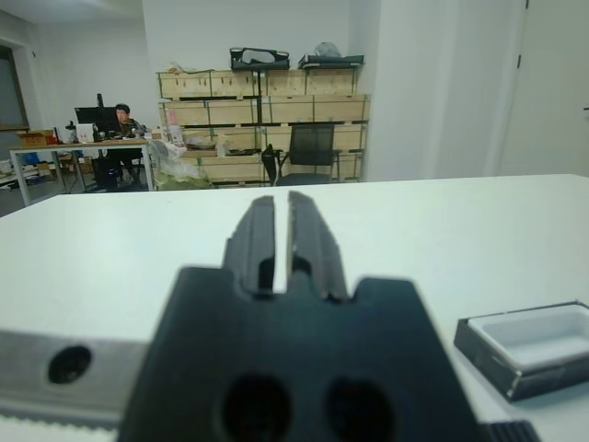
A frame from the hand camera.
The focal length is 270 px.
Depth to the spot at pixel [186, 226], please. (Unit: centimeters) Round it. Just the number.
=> 45
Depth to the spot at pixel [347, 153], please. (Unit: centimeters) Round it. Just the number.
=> 240
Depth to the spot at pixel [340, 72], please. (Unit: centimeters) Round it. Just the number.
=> 251
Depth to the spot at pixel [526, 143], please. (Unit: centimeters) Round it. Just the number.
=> 180
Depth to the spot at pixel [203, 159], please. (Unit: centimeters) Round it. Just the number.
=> 239
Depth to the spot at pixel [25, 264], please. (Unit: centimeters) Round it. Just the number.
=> 34
